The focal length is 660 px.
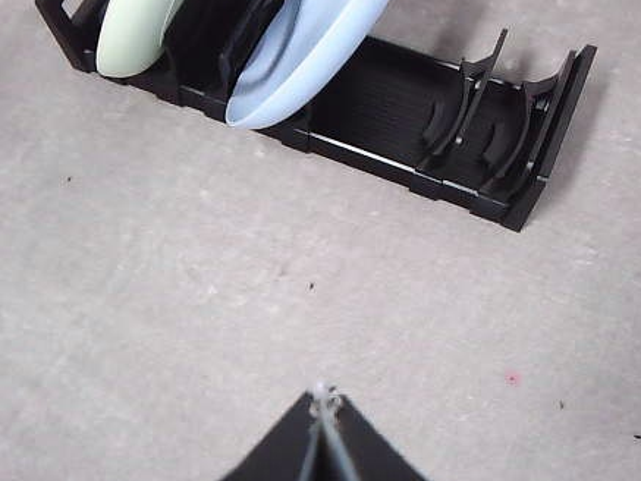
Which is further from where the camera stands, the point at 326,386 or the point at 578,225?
the point at 578,225

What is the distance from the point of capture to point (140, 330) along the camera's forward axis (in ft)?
1.590

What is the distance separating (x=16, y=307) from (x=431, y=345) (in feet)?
1.011

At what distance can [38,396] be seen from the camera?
468 millimetres

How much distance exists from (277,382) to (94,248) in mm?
178

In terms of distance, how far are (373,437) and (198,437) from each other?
1.234ft

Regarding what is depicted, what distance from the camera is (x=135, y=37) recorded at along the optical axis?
446 millimetres

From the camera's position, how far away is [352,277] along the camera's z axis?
0.496 metres

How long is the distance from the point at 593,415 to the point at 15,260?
438mm

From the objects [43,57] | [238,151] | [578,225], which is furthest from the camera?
[43,57]

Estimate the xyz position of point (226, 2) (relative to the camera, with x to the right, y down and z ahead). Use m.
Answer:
(-0.079, -0.201, 0.575)

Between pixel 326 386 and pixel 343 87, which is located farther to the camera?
pixel 343 87

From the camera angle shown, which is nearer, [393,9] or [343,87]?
[343,87]

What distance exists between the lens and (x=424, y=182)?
50.7 cm

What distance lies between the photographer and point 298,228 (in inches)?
20.24

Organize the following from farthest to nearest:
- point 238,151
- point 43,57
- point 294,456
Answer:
1. point 43,57
2. point 238,151
3. point 294,456

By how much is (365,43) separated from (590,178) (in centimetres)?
21.1

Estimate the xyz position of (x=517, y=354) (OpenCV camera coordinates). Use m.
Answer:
(0.141, 0.081, 0.468)

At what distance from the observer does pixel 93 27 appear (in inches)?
21.89

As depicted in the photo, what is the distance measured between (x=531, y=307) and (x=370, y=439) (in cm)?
40.5

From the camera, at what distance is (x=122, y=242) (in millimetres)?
513

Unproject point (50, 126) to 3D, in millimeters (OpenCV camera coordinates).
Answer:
(-222, -93, 557)

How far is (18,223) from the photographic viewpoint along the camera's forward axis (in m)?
0.522
